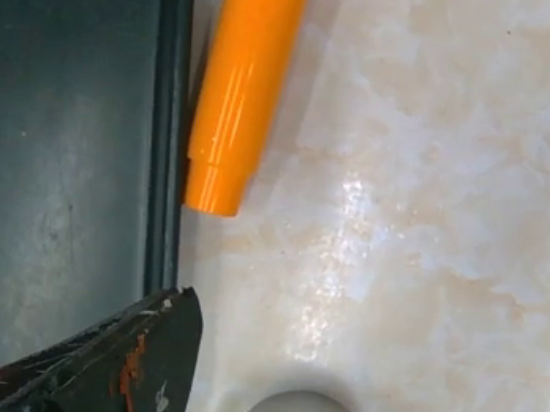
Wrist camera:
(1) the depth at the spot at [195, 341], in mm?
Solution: around 156 mm
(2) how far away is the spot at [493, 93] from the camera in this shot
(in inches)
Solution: around 12.8 in
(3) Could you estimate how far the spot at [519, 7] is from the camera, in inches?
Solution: around 12.7 in
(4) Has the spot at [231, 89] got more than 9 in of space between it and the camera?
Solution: yes
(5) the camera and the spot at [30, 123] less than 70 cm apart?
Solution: yes
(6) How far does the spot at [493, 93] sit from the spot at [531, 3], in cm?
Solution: around 4.9 cm
